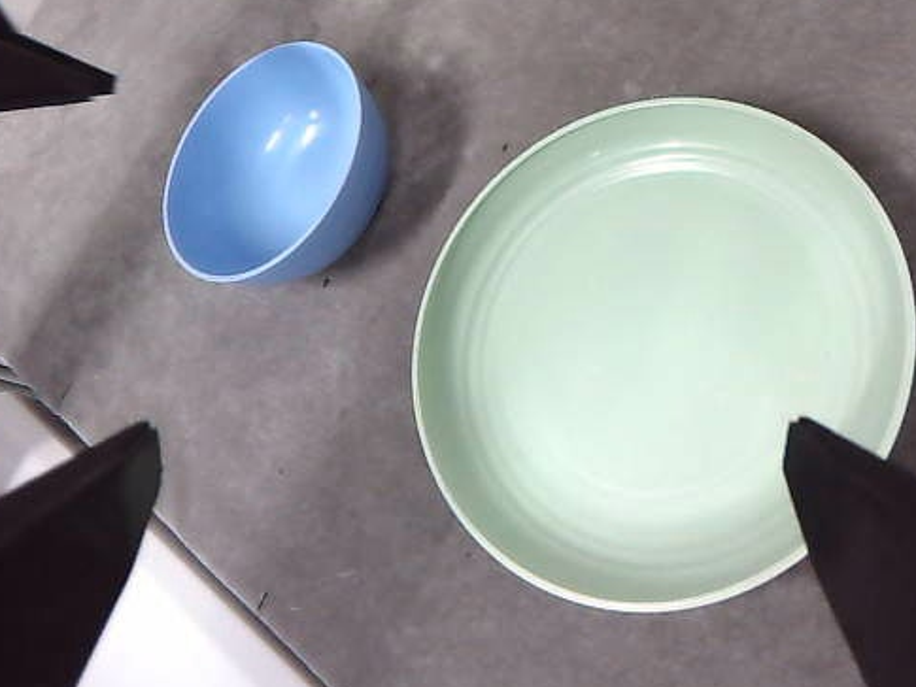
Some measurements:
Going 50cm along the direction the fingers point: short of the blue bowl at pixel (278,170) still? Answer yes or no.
No.

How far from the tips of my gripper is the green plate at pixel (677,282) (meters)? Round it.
0.24

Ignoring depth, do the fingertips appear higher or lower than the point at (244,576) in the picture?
Higher.

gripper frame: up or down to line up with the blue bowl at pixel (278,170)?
down

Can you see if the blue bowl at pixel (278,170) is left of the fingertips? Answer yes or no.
Yes.

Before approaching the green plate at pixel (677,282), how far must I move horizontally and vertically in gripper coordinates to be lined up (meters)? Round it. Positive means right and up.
0.08, -0.07

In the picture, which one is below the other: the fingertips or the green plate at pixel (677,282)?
The fingertips.

